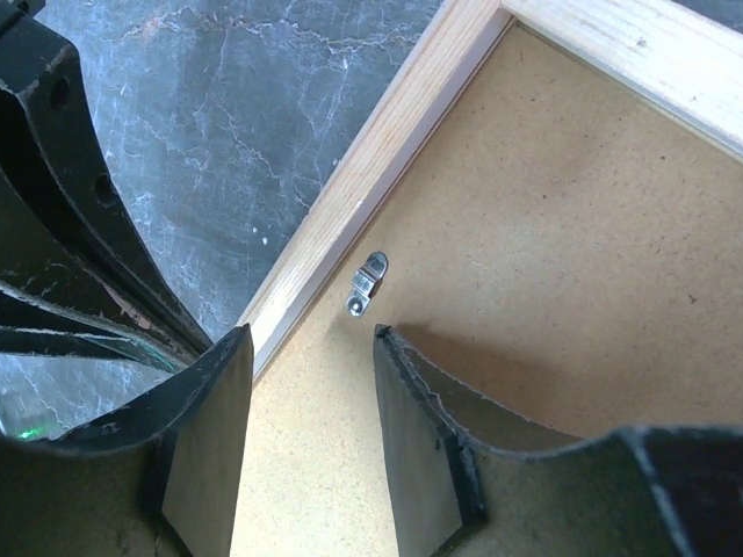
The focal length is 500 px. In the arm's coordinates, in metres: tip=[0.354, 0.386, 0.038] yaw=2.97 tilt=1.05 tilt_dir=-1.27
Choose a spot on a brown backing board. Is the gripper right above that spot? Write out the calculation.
Brown backing board: pixel (598, 279)
Going straight down, the gripper lands at: (351, 331)
Error right in the image ≈ 0.072 m
Error up in the image ≈ 0.018 m
Image right, in the arm's axes = (cos(yaw), sin(yaw)) = (cos(2.97), sin(2.97)) = (-0.985, 0.171)
Image up, in the arm's axes = (-sin(yaw), cos(yaw)) = (-0.171, -0.985)
Move = error right · image right + error up · image up = 0.072 · (-0.985, 0.171) + 0.018 · (-0.171, -0.985) = (-0.074, -0.005) m
New position = tip + move = (0.354, 0.386) + (-0.074, -0.005) = (0.280, 0.381) m
Distance to move = √((-0.074)² + (-0.005)²) = 0.074 m
Lined up (within 0.02 m)? 0.074 ≥ 0.02, so no
